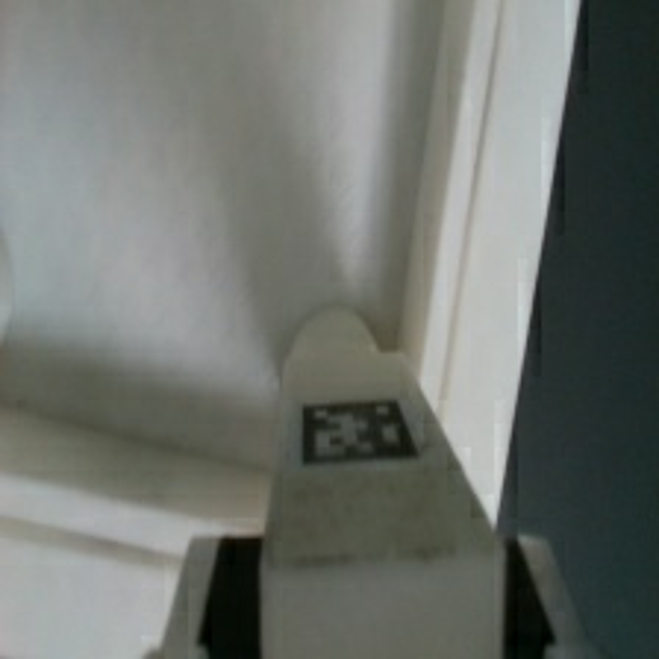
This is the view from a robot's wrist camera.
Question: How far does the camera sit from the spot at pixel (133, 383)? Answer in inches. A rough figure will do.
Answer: It's about 6 inches away.

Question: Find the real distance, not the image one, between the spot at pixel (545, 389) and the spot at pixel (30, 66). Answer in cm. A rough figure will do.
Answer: The distance is about 17 centimeters.

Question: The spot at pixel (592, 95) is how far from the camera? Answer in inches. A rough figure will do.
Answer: That's 6 inches.

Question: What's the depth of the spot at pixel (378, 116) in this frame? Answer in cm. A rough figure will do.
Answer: Looks like 14 centimeters.

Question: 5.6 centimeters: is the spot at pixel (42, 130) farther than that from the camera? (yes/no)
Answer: Yes.

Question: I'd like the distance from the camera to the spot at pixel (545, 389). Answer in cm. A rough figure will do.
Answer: 17 centimeters or so.

